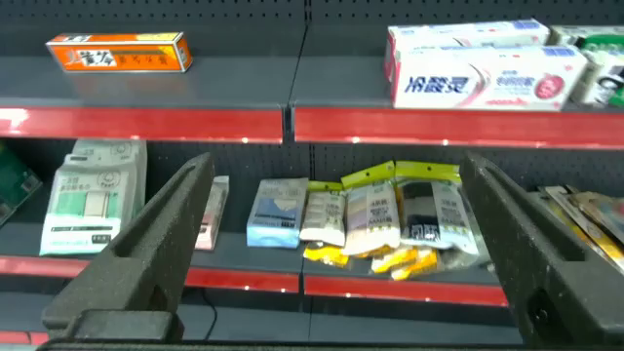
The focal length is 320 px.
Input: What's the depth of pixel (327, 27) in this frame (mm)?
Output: Somewhere near 599mm.
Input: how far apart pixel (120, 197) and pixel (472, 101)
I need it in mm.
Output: That's roughly 771mm.
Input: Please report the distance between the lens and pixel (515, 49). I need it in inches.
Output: Pixel (515, 49) sits about 13.5in away.
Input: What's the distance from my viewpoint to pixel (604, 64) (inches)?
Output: Somewhere near 13.3in.
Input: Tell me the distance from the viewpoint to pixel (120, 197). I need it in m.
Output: The camera is 0.772m from pixel (120, 197).
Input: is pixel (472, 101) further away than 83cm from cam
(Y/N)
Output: N
